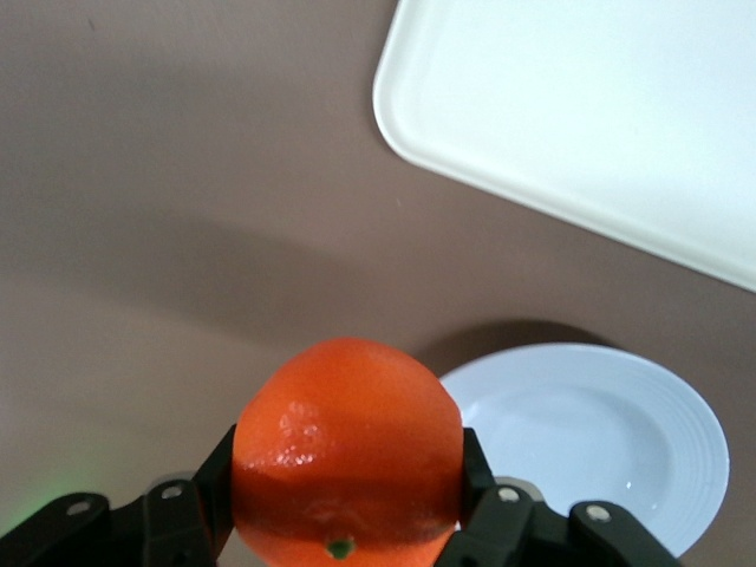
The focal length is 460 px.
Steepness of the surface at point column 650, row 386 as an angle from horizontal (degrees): 13°
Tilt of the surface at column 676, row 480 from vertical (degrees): 66°
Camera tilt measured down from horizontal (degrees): 67°
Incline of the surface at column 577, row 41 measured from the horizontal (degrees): 1°
